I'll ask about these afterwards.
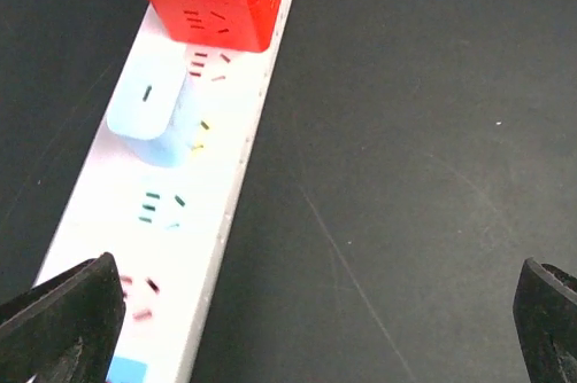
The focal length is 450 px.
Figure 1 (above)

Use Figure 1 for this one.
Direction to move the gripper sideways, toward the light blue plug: left.
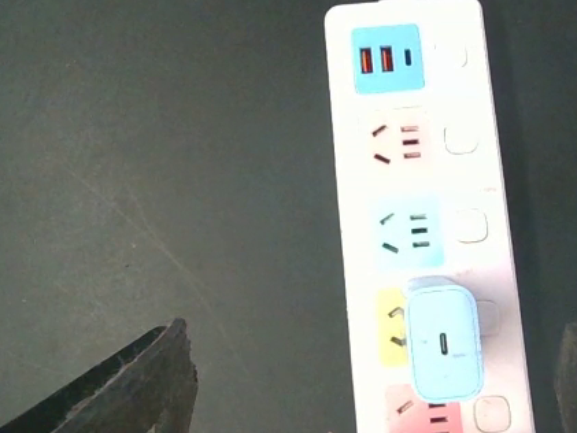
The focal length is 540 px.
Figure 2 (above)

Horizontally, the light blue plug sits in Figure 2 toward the right.
